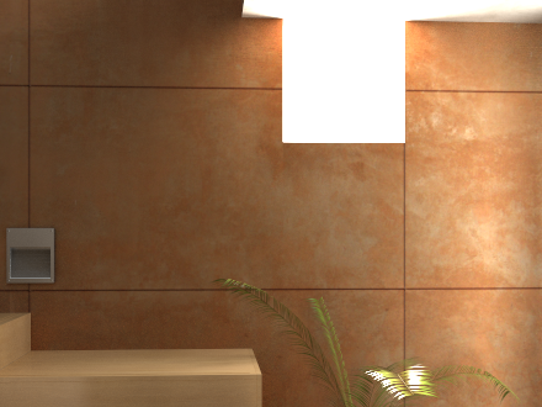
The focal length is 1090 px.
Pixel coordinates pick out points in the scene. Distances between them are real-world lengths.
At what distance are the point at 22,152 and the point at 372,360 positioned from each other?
6.41 ft

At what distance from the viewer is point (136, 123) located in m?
5.28

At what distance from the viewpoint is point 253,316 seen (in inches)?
208

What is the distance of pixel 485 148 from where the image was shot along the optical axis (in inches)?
211

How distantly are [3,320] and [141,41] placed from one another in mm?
1486

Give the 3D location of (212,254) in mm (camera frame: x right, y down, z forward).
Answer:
(-281, 247, 5280)

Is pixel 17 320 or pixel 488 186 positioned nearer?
pixel 17 320

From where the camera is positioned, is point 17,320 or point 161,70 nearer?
point 17,320

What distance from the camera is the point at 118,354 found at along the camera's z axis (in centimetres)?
503

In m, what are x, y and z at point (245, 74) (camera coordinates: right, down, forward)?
(-0.12, -0.62, 5.31)

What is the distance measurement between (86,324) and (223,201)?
88cm

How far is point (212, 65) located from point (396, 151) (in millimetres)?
982

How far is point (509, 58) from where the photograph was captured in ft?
17.7

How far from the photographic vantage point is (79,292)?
524 cm

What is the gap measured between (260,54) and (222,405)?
72.7 inches

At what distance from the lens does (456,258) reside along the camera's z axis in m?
5.34

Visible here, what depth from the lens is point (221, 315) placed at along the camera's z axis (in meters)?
5.27

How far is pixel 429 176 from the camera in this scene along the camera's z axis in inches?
211

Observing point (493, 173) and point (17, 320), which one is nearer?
point (17, 320)

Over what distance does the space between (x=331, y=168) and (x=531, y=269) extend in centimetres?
111

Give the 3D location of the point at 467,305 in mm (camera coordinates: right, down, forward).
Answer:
(969, 501, 5339)
